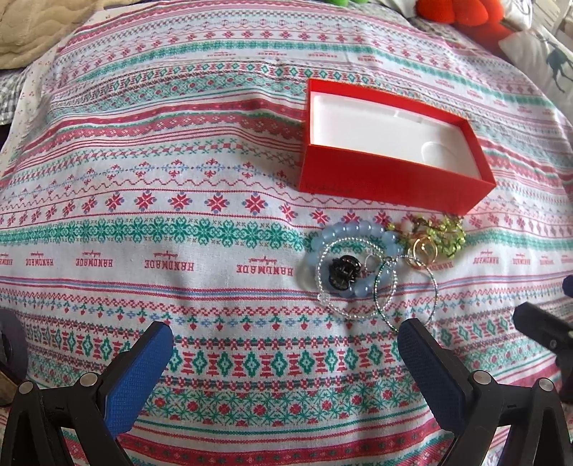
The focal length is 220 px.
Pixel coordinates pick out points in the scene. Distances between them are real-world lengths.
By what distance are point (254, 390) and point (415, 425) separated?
0.398 ft

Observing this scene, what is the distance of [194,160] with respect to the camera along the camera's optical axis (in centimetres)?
20.3

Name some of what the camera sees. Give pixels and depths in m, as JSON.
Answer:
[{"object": "bedspread", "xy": [179, 222], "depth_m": 0.182}, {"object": "red box", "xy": [390, 172], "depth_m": 0.189}]

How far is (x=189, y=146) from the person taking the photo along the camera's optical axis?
8.39 inches

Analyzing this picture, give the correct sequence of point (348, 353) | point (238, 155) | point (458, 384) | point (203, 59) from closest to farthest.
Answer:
point (458, 384), point (348, 353), point (238, 155), point (203, 59)

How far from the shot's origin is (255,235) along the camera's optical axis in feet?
0.632

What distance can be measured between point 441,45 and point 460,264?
1.486 ft

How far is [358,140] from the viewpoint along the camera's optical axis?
0.687 ft

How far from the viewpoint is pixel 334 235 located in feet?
0.671

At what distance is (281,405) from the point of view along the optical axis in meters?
0.145

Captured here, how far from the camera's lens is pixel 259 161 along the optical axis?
217 millimetres

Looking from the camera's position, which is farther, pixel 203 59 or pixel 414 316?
pixel 203 59

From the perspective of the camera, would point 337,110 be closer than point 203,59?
Yes

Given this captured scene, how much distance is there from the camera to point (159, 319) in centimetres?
16.4

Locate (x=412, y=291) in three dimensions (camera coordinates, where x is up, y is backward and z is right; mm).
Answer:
(-40, -188, 99)

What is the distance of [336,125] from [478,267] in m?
0.188

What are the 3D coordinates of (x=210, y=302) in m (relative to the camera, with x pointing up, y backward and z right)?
(-0.042, -0.173, -0.053)

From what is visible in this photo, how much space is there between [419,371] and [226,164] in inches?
7.61
